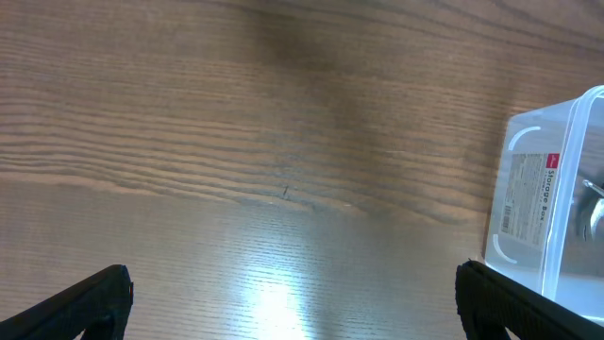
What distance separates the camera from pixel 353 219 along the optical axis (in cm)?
32.2

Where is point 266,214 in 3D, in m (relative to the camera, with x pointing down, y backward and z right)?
(0.045, -0.320, -0.039)

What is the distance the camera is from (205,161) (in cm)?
31.6

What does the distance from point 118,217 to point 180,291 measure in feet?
0.331

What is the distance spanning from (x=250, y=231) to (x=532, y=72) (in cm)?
33.9

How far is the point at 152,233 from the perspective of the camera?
0.319 meters

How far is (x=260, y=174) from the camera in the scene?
317 mm

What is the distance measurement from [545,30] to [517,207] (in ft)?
0.634

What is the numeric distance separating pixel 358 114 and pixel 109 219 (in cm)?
28.0

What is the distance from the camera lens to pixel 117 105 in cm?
31.1

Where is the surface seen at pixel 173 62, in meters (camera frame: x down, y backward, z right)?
(-0.110, -0.309, -0.133)

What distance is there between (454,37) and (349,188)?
18.9cm

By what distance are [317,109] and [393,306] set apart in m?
0.225

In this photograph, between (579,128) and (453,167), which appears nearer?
(579,128)

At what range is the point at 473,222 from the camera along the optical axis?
1.066ft

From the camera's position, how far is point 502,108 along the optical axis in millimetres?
318

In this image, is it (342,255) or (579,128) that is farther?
(342,255)

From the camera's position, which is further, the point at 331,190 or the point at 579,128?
the point at 331,190

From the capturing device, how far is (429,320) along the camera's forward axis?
1.084 ft

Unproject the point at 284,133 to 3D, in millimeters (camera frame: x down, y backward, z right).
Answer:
(-39, -315, -20)

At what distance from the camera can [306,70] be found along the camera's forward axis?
1.023 feet
